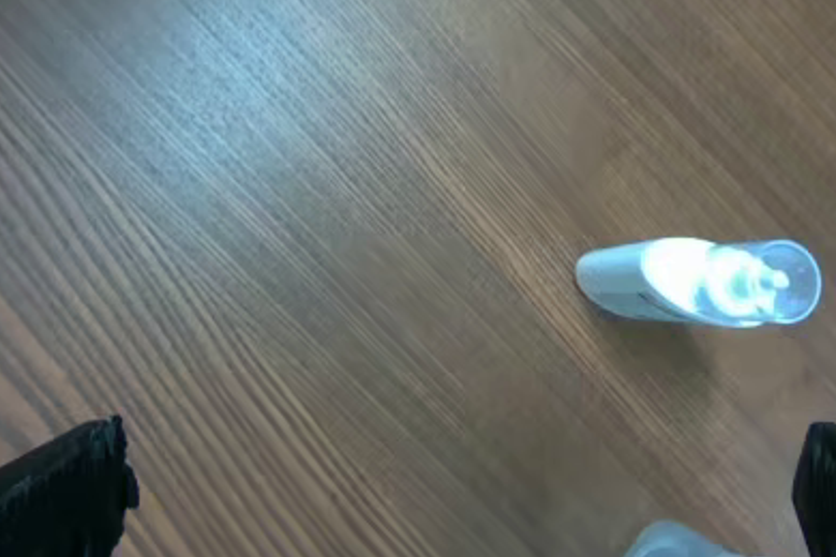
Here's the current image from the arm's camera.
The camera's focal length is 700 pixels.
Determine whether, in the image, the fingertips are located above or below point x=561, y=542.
Above

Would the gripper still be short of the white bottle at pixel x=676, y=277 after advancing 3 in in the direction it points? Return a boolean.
True

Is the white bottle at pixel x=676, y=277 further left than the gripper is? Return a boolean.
False

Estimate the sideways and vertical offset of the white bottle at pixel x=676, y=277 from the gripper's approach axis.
3.3 in right and 3.0 in down

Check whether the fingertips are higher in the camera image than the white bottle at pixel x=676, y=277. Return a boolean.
False

